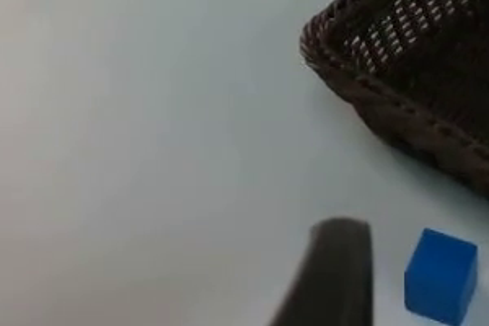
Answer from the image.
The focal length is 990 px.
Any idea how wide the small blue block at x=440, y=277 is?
The breadth of the small blue block at x=440, y=277 is about 34 millimetres.
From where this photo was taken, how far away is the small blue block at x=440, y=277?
The depth of the small blue block at x=440, y=277 is 462 millimetres.
